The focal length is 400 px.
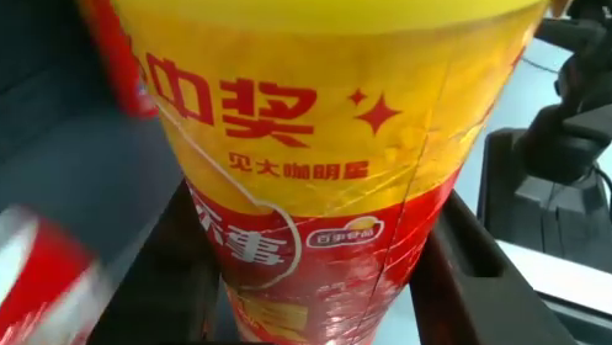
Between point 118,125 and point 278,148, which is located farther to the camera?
point 118,125

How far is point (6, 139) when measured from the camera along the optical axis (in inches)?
13.20

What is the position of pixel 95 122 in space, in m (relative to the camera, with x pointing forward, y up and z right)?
(0.383, 0.049, -0.208)

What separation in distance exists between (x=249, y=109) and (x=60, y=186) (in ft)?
1.116

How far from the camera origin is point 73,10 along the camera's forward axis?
1.148 feet

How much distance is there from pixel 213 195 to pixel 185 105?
0.018 m

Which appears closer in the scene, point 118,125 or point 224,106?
point 224,106

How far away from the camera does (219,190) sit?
6.4 centimetres

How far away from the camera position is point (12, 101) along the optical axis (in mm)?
329

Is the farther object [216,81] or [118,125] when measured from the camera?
[118,125]

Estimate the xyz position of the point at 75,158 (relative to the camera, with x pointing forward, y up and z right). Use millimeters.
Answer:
(347, 13, -208)

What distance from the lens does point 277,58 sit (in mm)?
43

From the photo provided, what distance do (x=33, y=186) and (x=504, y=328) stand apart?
1.190 feet

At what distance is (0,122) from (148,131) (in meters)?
0.123

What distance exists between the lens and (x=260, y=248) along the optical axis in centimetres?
7.2

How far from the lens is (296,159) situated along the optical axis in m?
0.054

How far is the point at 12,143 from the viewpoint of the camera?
343 millimetres

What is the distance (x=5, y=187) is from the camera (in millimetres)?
317

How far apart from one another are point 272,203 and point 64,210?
0.309 metres

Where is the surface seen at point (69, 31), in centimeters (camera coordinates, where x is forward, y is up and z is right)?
(35.5, 13.0, -21.8)

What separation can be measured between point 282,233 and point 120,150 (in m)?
0.336
